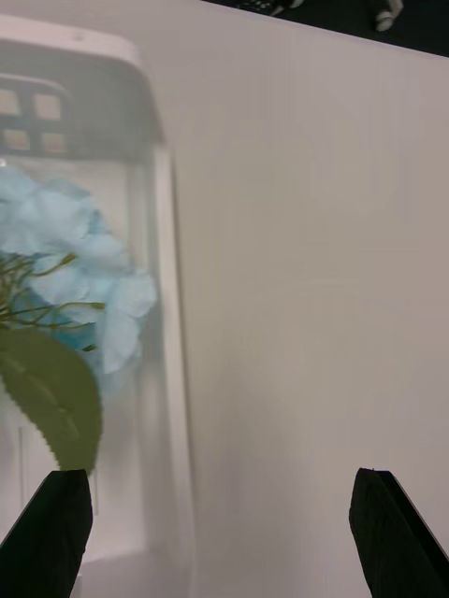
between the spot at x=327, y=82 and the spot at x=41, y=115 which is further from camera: the spot at x=327, y=82
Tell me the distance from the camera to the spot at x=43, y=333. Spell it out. two hundred fifteen millimetres
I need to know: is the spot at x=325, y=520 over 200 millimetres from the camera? yep
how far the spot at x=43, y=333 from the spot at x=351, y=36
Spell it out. four hundred seventy-six millimetres
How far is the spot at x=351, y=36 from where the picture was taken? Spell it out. four hundred thirty-three millimetres
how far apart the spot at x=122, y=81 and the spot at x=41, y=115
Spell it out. sixty-five millimetres
